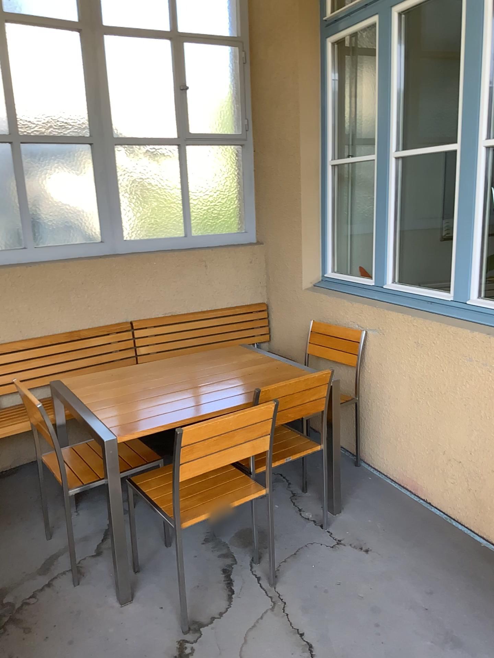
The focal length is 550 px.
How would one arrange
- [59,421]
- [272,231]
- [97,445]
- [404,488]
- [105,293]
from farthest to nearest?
1. [272,231]
2. [105,293]
3. [404,488]
4. [97,445]
5. [59,421]

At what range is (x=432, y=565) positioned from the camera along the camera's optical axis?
242 cm

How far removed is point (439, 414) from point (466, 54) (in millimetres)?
1711

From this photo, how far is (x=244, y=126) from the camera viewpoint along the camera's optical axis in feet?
13.6

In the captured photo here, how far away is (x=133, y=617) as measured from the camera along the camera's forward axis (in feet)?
7.18

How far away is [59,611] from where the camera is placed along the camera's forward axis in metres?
2.23

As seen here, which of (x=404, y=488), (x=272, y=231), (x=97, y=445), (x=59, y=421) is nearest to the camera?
(x=59, y=421)

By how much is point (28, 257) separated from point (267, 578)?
94.5 inches

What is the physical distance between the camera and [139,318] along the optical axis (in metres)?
3.88

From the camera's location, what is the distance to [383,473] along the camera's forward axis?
323 cm

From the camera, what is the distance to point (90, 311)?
12.1ft

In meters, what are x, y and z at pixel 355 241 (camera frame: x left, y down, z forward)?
(-0.80, -0.59, 4.04)

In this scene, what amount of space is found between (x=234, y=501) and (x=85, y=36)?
119 inches

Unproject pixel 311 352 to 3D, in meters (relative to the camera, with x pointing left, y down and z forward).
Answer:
(-0.42, 0.19, 3.49)

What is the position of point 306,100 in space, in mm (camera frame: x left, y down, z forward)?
(-389, -1432, 3543)

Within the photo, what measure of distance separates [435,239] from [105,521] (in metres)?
3.20

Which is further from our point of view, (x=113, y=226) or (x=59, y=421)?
(x=113, y=226)

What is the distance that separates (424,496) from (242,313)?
189 centimetres

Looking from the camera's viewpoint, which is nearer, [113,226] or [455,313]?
[455,313]

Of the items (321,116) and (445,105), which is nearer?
(321,116)

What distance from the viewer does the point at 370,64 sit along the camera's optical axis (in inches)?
147

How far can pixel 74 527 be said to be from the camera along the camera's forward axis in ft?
9.31

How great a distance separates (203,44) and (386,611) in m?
3.65
